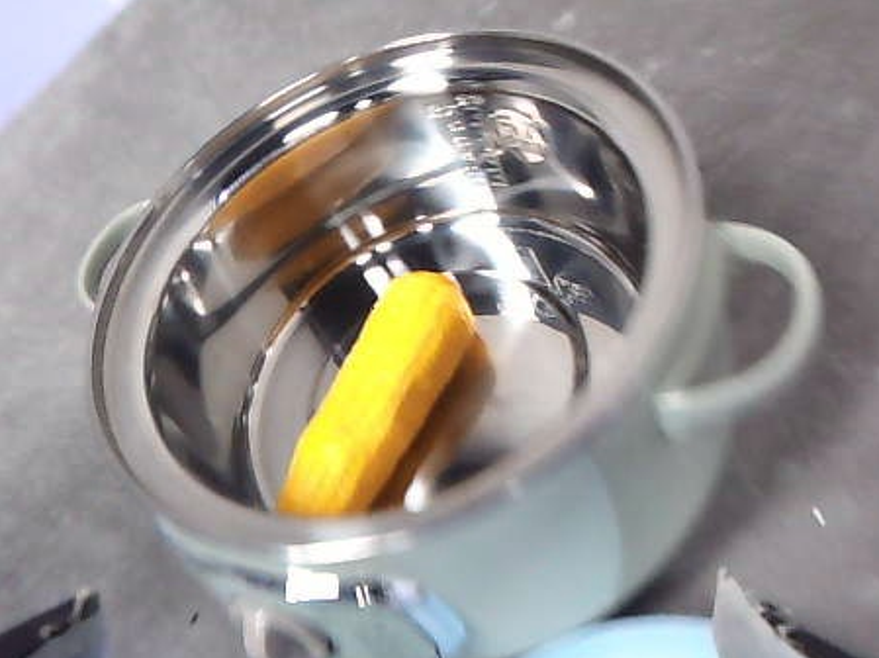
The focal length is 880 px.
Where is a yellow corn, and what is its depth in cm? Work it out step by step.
Location: (374, 390)
Edges: (337, 375), (422, 431)
Apparent size = sqrt((422 - 337)^2 + (431 - 375)^2) = 102 px
True size ≈ 4.3 cm
Depth = focal length * true size / apparent size = 880 * 4.3 / 102 = 37.1 cm
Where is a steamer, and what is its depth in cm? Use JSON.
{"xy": [560, 547], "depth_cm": 29.2}
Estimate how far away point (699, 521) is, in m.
0.376
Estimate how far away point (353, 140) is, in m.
0.398
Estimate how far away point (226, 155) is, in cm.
38.9
